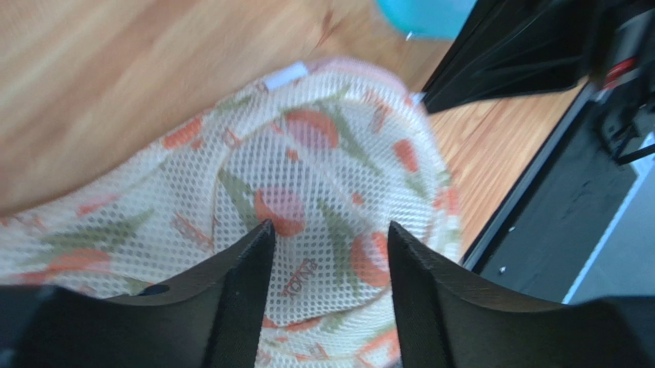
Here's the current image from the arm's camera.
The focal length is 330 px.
The small white label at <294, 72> is the target; the vertical direction the laundry bag at <308, 155> needs to travel in the image is up.
In image coordinates, the laundry bag at <308, 155> lies on the following side of the gripper: left.
With respect to the fingertips, the small white label shows up on the left side of the frame.
